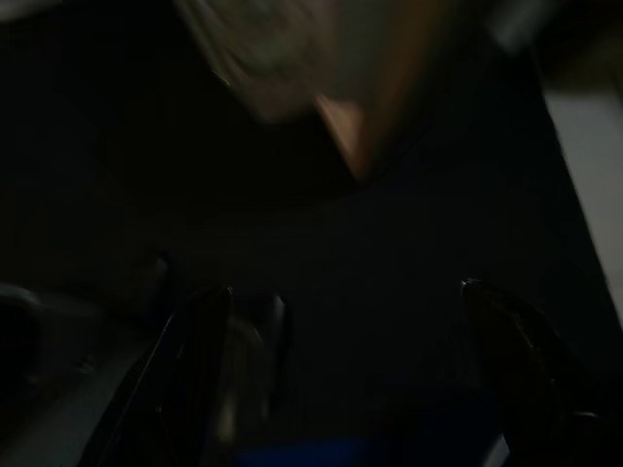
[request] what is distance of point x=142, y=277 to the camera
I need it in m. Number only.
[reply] 0.62
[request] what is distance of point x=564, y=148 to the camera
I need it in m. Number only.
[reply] 0.62
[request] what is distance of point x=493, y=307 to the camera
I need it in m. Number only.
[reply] 0.09
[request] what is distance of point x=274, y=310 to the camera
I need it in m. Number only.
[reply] 0.61
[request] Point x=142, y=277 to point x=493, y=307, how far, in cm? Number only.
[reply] 62
